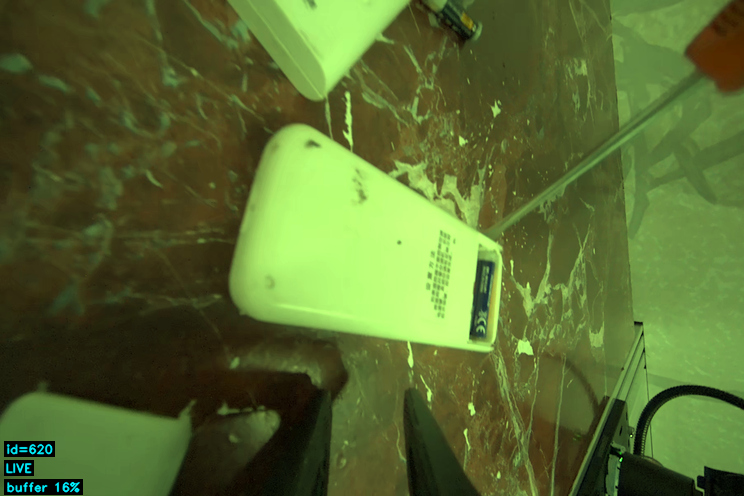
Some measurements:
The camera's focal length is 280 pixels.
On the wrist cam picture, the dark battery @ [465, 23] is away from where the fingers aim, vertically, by 121 millimetres up.
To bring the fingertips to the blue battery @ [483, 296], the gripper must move 55 millimetres right, 11 millimetres up and 43 millimetres forward.
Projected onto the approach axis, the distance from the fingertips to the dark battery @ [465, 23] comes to 124 millimetres.
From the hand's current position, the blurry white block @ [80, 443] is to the left.
